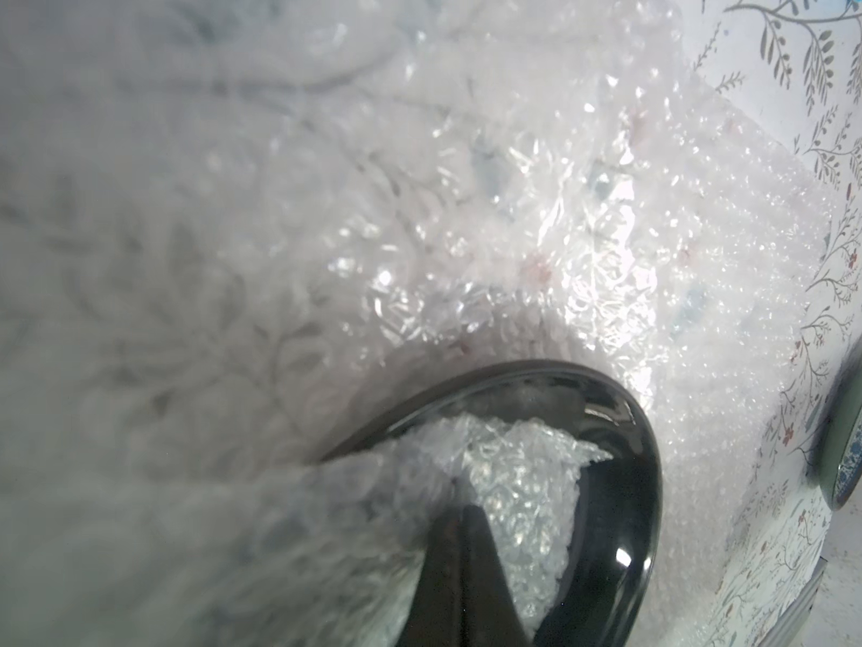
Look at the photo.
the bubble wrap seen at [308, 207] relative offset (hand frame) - 0.029 m to the left, then 0.076 m up, then 0.002 m forward
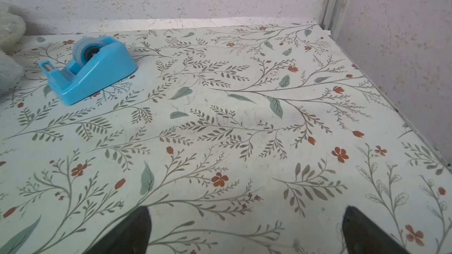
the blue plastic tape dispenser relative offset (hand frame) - 0.197 m to the left, then 0.018 m up, then 0.194 m forward
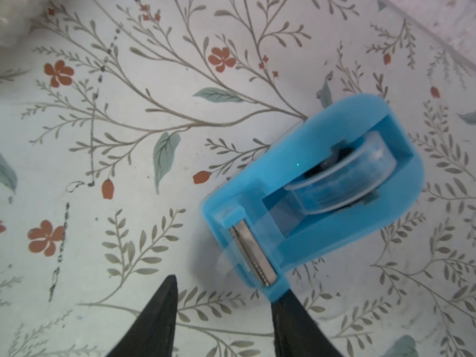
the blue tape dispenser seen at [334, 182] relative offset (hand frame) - 0.041 m to the right, then 0.052 m up, then 0.004 m forward
